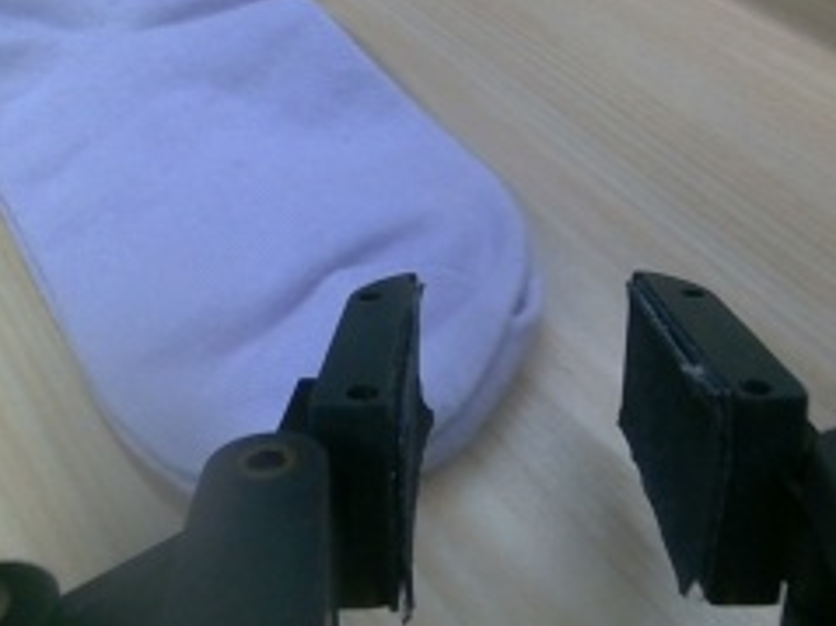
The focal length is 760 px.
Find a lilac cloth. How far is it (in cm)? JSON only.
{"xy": [225, 176], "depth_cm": 15.9}
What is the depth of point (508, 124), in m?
0.170
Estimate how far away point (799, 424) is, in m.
0.070
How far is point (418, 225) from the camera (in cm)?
14.5
